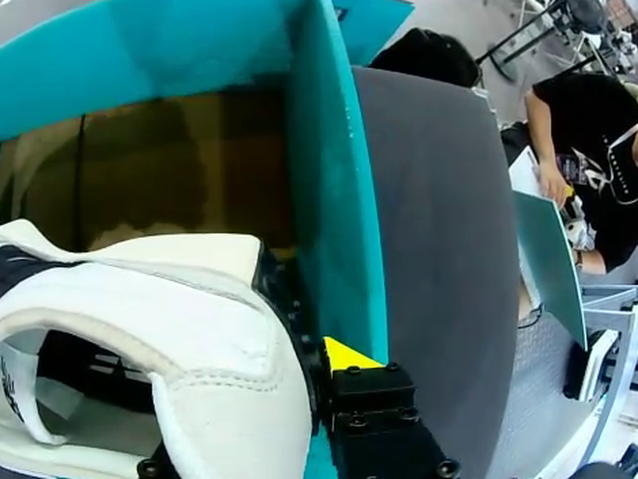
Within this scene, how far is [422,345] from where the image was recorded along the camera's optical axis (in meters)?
0.290

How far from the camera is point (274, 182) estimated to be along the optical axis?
0.247m

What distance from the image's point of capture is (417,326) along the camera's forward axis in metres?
0.288

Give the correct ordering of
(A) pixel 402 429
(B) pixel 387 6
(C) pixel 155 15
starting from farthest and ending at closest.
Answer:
(B) pixel 387 6, (C) pixel 155 15, (A) pixel 402 429

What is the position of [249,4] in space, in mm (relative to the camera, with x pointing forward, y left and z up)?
(134, 42, 152)

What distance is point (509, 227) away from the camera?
33.7 centimetres

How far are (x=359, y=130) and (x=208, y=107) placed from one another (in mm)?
177

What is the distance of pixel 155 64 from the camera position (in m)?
0.169

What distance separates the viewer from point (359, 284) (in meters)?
0.132

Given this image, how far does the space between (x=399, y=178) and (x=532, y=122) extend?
698 millimetres

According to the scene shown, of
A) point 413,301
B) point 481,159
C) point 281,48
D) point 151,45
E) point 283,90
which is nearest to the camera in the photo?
point 151,45

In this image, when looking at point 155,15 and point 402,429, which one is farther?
point 155,15

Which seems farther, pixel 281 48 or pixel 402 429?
pixel 281 48

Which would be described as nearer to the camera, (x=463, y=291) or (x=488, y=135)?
(x=463, y=291)

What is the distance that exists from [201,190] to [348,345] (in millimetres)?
174

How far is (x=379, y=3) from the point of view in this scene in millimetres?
562

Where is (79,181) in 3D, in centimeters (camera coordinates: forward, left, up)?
(19.5, 22.4, 5.5)

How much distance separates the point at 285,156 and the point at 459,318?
0.875 feet

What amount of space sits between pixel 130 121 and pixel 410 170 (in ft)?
0.957

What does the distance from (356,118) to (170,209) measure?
17.8 centimetres

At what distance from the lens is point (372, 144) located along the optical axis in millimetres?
285

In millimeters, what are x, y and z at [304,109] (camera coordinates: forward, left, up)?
(187, 9, 92)

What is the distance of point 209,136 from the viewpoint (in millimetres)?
232
